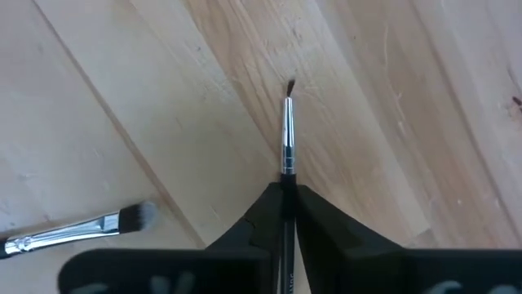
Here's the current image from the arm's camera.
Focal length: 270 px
**In image pixels, stepping by dx = x of the makeup brush near (x=129, y=220) minus x of the silver ferrule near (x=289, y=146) moves you which way, left or right?
A) left B) right**
A

**In a photo editor, should I drag the makeup brush near (x=129, y=220) right or left to bring it horizontally closer to the silver ferrule?
A) right B) left**
A

**If the robot must leave behind whichever item appears nearer the bottom of the photo, which of the makeup brush near (x=129, y=220) or the silver ferrule does it take?
A) the silver ferrule B) the makeup brush**
A

